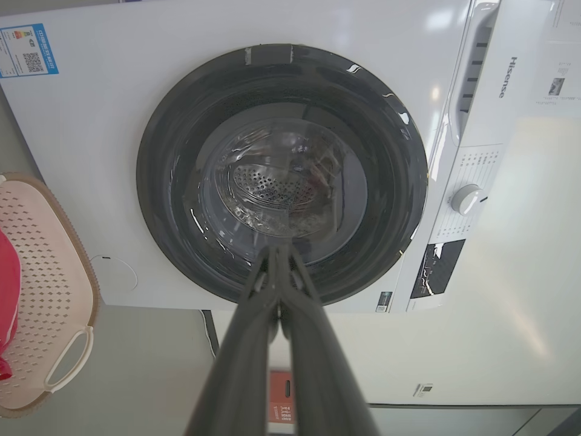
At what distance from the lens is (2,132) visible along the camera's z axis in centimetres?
49.4

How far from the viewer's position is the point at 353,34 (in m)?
0.417

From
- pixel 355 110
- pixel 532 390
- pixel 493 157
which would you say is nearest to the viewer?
pixel 355 110

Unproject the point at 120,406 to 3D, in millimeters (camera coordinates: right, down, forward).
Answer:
(-507, 560, 824)

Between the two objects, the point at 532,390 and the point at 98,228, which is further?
the point at 532,390

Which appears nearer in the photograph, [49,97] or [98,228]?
[49,97]

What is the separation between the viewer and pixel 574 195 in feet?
4.031

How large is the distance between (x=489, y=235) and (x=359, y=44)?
123.8cm

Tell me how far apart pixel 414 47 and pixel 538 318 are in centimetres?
180.9

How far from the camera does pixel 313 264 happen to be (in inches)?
24.34

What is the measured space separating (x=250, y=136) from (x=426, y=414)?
2.493 m

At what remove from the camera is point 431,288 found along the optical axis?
718 mm

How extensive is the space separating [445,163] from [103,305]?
0.881 m

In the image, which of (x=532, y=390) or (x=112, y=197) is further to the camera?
(x=532, y=390)

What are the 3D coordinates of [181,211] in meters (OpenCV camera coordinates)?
(-0.204, -0.012, 0.550)

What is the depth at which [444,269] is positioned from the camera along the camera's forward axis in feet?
2.260

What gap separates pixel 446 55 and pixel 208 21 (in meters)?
0.351

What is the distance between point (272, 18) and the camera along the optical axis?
411mm

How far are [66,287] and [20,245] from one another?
0.337ft

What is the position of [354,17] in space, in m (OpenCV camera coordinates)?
(0.086, -0.271, 0.409)

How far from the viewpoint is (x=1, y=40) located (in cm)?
43.7

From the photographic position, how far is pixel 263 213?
2.016ft

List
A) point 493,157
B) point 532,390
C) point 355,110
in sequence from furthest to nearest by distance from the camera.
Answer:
point 532,390
point 493,157
point 355,110
